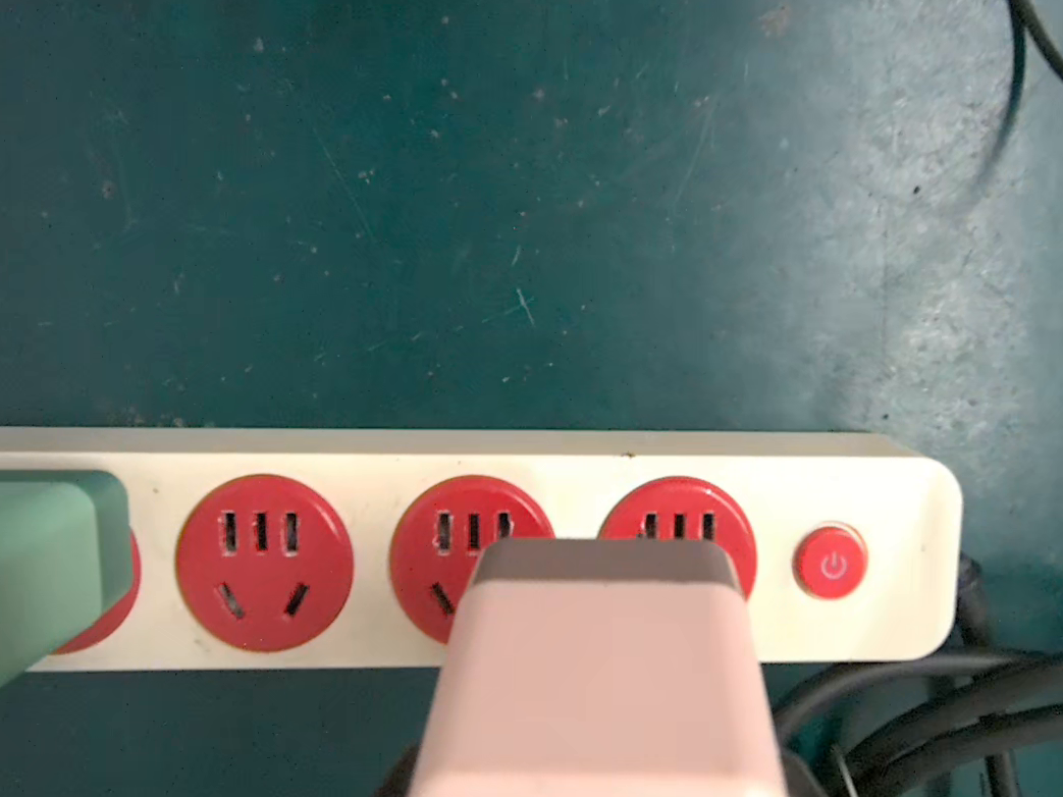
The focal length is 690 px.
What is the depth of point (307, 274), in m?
0.169
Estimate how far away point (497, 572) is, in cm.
9.6
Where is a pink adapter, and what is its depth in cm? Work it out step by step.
Pixel: (601, 757)
Opposite edges: (420, 750), (777, 755)
Span in the image = √((777 − 420)² + (755 − 750)²) = 357 px
Actual span ≈ 3.8 cm
Depth = focal length × actual span / span in the image = 690 × 3.8 / 357 = 7.3 cm
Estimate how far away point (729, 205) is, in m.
0.174
